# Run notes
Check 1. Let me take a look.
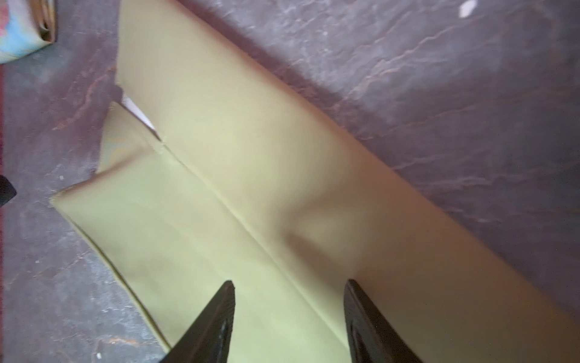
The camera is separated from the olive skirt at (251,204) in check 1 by 12.7 centimeters.
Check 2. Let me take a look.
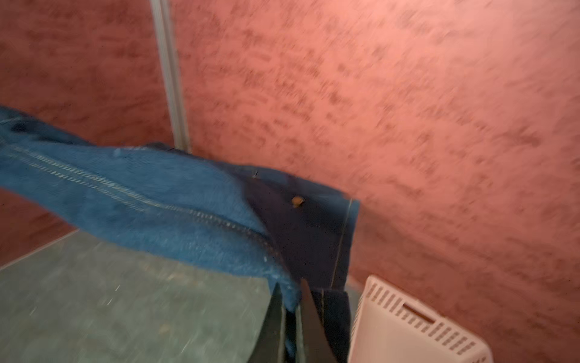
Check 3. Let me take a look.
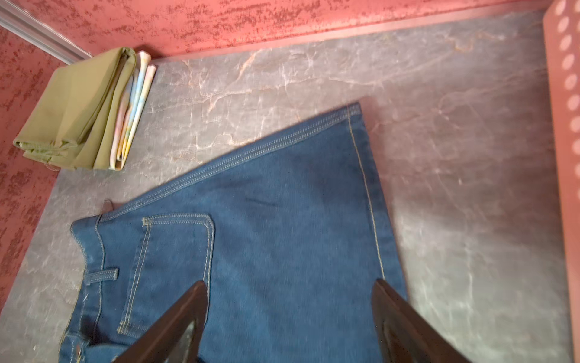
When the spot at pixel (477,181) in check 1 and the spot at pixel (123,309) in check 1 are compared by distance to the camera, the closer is the spot at pixel (477,181) in check 1.
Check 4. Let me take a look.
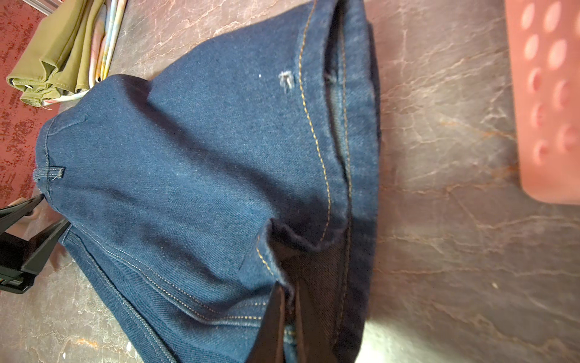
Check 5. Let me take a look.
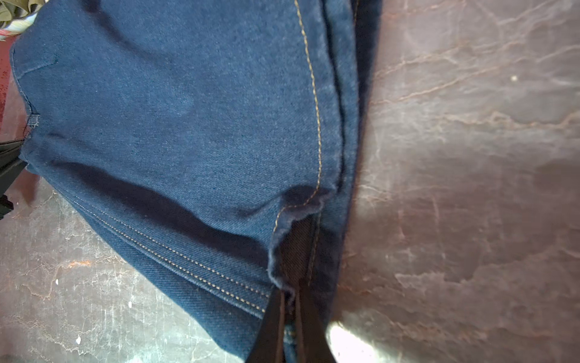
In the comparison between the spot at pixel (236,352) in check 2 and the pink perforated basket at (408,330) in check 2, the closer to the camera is the spot at pixel (236,352) in check 2.
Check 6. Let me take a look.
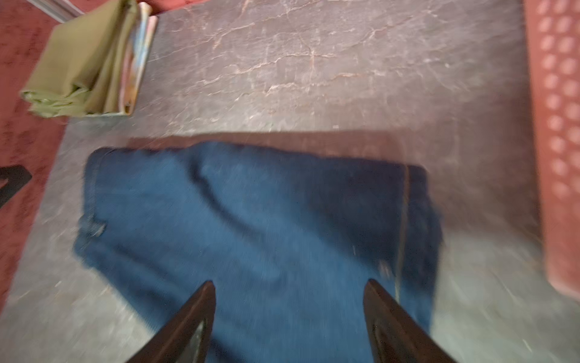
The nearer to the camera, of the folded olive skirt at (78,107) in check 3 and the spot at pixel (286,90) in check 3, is the spot at pixel (286,90) in check 3.
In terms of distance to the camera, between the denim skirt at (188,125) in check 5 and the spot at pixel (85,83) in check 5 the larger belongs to the spot at pixel (85,83) in check 5.
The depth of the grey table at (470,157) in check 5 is 9.3 centimeters.
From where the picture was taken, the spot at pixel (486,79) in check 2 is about 27.7 centimeters away.
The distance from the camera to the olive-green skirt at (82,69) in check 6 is 33.4 centimeters.
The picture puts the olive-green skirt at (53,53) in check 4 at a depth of 34.0 centimeters.
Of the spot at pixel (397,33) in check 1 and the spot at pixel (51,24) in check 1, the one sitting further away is the spot at pixel (51,24) in check 1.
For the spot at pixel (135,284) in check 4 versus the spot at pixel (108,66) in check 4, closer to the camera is the spot at pixel (135,284) in check 4.
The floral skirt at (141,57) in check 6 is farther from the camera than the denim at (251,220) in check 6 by 17.9 centimeters.
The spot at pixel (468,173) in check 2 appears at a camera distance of 33.3 centimeters.
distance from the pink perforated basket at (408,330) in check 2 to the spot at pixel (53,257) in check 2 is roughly 90.0 centimeters
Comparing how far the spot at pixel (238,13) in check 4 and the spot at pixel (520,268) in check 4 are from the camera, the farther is the spot at pixel (238,13) in check 4.
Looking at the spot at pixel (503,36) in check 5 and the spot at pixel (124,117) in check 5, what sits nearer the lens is the spot at pixel (503,36) in check 5.
